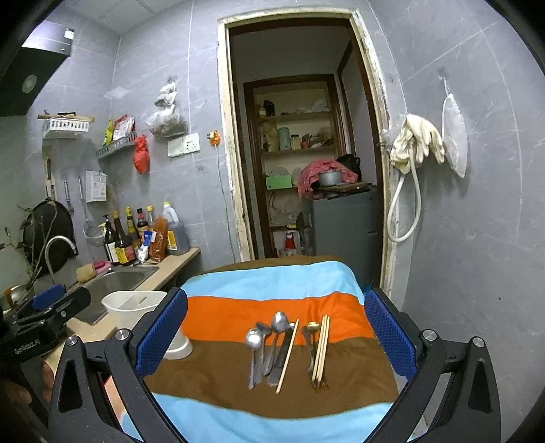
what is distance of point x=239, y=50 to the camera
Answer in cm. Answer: About 166.7 centimeters from the camera.
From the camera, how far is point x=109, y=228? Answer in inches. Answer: 32.3 inches.
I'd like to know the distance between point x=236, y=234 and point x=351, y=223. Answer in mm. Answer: I'd say 736 millimeters.
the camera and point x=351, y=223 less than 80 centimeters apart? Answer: No.
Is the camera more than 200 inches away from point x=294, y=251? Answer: No.
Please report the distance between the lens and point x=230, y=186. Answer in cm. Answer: It's about 91.3 centimeters away.
